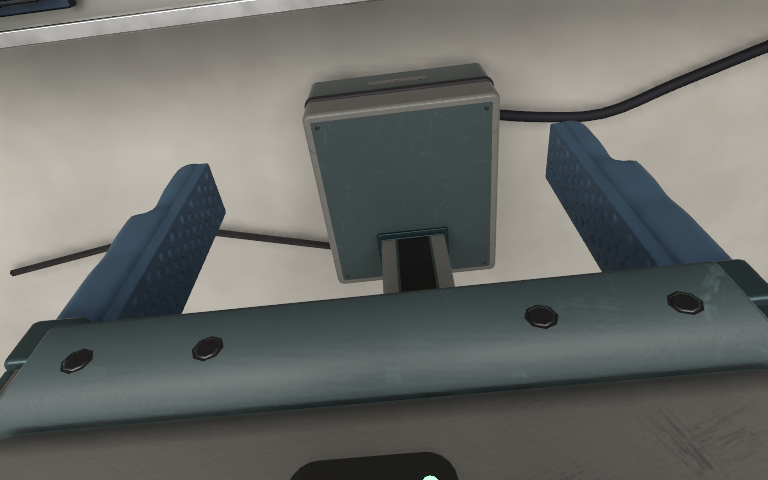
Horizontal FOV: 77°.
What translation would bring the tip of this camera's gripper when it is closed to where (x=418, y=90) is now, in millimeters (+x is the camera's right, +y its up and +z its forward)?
(79, 312, 921)

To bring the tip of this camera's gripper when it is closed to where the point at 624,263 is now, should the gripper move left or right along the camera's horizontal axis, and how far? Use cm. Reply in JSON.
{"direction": "right", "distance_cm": 5.7}

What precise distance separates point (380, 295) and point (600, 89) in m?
1.388

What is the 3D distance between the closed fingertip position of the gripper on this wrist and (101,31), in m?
0.393

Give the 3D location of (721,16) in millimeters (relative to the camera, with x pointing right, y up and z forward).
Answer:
(822, 544, 1175)

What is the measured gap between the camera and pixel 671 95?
4.232ft

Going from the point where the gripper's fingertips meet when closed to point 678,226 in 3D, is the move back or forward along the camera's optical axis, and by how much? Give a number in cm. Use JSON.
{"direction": "back", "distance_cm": 5.8}

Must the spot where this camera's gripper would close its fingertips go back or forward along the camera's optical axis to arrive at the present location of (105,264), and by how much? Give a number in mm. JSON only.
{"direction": "back", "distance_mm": 45}

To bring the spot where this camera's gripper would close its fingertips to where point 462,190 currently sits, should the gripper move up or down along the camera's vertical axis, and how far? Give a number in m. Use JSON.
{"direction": "up", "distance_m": 0.095}

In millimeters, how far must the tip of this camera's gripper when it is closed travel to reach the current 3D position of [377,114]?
914

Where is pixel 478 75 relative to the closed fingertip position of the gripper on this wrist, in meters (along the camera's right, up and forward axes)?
(0.220, 0.356, 0.953)

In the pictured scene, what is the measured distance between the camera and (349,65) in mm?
1224

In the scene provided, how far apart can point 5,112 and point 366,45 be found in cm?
97.1

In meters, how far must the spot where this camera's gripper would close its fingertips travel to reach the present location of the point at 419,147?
0.949

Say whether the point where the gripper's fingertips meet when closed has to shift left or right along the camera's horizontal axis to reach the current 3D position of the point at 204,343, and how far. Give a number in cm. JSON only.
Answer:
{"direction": "left", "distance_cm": 2.6}

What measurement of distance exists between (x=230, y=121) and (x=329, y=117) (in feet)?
1.309

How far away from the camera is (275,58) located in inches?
47.62

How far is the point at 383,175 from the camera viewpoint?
1.129m

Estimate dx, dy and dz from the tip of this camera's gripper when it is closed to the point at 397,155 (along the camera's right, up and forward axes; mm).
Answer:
(32, 169, 937)

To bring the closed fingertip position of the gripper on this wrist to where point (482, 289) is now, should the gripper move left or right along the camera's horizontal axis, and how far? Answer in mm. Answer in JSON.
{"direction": "right", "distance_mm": 17}
